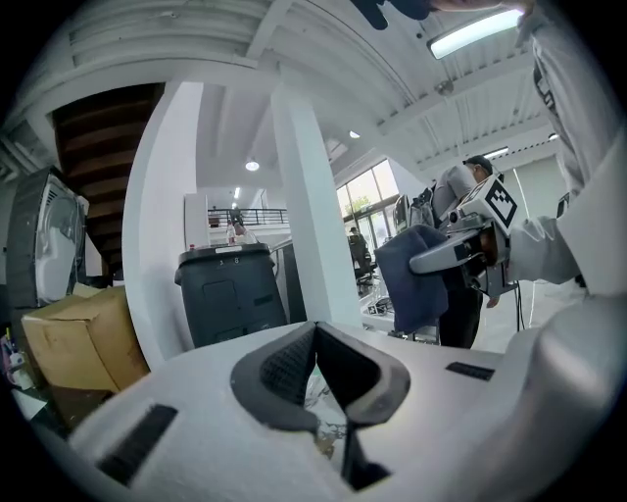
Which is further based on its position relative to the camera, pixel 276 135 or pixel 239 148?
pixel 239 148

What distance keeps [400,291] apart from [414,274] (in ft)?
0.102

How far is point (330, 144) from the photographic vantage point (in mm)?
3744

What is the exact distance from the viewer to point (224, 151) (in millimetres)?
2719

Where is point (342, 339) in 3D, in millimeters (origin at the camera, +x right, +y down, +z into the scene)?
(17, 53, 78)

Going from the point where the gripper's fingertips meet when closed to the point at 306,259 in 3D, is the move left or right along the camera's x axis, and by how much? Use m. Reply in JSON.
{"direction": "left", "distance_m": 0.047}

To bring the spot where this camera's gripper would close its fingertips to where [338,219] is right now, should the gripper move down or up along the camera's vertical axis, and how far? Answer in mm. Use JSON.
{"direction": "up", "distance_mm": 216}

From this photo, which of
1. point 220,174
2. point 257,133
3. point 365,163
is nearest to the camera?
point 257,133

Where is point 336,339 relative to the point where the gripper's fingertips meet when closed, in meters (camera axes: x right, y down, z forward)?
(0.006, 0.000, -0.029)

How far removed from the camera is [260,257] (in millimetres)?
824

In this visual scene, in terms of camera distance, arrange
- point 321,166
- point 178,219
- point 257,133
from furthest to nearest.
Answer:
point 257,133 → point 178,219 → point 321,166

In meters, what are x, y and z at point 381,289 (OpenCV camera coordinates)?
(0.533, 0.309, 1.083)

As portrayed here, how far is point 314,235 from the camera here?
2.162ft

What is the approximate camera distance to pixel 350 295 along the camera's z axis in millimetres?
710

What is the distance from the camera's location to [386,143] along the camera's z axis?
1.934 metres

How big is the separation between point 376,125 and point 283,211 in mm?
5103

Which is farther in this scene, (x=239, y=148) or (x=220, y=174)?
(x=220, y=174)

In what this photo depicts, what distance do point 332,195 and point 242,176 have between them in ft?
14.348

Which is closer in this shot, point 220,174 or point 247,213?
point 220,174

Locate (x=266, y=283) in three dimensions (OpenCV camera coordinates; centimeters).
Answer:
(-26.9, 19.2, 81.6)

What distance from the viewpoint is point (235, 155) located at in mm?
2998

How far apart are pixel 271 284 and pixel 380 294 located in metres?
0.827

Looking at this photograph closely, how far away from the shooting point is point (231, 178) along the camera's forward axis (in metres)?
3.850

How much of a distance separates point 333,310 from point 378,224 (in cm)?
559.9

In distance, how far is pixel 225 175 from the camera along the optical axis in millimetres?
3610

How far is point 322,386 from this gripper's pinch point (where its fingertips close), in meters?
0.544

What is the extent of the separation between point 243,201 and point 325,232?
5.484 meters
